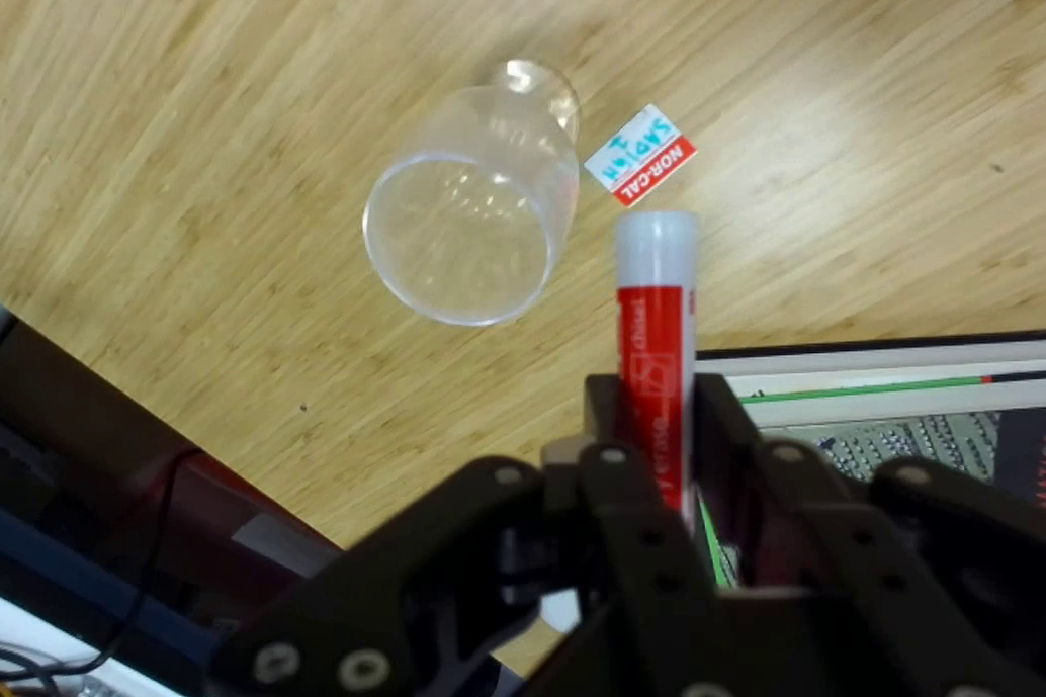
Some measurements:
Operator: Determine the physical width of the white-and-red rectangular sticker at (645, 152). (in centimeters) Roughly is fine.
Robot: 5 centimeters
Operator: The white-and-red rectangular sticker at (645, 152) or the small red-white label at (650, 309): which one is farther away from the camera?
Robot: the white-and-red rectangular sticker
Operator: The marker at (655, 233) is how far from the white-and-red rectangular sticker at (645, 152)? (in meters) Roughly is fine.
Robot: 0.27 meters
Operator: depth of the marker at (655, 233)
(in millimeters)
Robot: 157 millimeters
